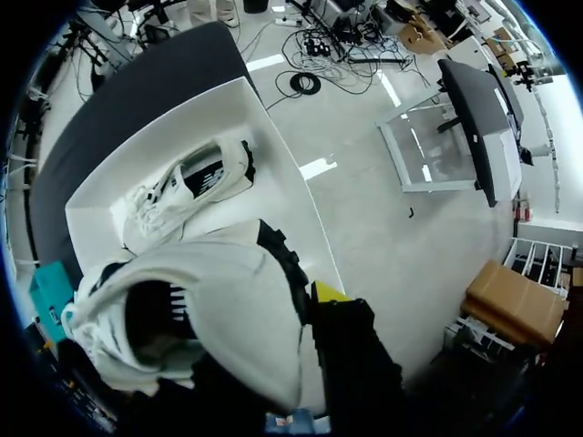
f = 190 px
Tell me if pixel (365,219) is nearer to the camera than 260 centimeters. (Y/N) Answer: Y
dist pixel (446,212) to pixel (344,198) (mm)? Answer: About 1119 millimeters
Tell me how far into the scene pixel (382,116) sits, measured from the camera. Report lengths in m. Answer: About 1.198 meters
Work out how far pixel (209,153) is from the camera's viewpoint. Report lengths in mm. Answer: About 268 millimeters
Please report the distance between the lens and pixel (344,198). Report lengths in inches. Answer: About 46.9 inches
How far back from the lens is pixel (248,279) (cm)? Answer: About 7.8 centimeters
